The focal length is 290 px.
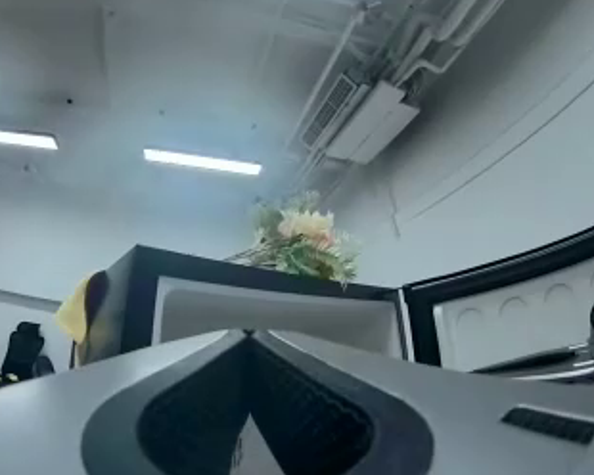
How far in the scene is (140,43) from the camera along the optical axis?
194.9cm

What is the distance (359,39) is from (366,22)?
58.8cm

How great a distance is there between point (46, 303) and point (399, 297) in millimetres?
4219

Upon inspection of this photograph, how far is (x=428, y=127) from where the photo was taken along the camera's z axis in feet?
8.317

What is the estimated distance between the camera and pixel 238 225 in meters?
4.268

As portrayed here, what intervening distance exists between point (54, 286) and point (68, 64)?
8.996 feet

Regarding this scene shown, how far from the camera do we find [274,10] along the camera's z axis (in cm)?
187.1

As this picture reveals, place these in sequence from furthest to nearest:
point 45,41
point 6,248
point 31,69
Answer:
point 6,248, point 31,69, point 45,41

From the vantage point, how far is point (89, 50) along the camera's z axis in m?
1.885

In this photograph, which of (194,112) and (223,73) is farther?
(194,112)

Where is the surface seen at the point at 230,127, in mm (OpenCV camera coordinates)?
(-767, -1291, 3152)

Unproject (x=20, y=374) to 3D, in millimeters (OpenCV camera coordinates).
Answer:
(-3170, 1812, 2447)

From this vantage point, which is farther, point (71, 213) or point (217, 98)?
point (71, 213)

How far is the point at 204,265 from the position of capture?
241 millimetres

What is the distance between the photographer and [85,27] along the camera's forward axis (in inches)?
65.62

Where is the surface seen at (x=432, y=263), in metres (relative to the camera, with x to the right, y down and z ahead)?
(1.188, 0.248, 2.502)

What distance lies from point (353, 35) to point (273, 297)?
247.2cm

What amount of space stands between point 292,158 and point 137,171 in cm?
225.4

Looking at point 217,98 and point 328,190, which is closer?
point 217,98

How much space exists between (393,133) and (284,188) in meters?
2.000

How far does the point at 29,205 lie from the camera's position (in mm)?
2992

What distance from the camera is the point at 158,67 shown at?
2.236m

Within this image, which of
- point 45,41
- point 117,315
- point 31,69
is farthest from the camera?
point 31,69
